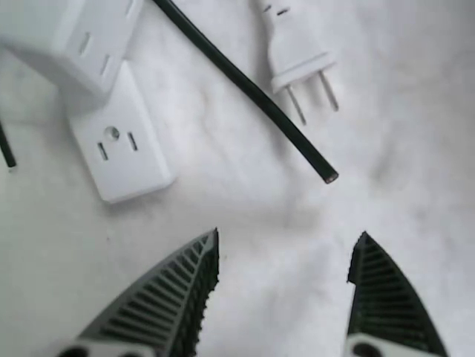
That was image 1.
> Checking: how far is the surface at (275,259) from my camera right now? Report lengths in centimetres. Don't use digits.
fifteen centimetres
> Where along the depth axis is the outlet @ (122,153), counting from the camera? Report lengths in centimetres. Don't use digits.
twelve centimetres
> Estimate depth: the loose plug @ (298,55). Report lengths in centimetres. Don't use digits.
twelve centimetres
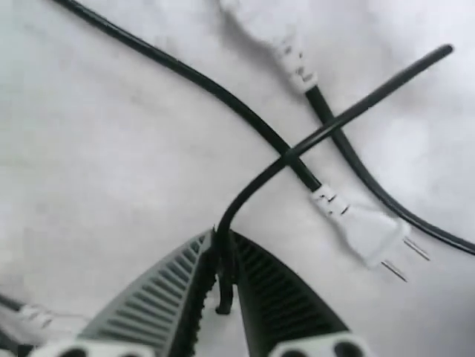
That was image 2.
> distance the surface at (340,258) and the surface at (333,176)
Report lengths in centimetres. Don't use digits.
four centimetres
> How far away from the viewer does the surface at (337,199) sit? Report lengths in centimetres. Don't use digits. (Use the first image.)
fourteen centimetres
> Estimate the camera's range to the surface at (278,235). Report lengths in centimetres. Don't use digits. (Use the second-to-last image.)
fourteen centimetres
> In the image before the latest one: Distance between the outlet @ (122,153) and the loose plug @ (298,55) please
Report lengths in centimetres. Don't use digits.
seven centimetres
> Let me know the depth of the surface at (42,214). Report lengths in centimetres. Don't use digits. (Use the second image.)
fifteen centimetres
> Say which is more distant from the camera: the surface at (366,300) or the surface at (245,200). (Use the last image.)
the surface at (366,300)
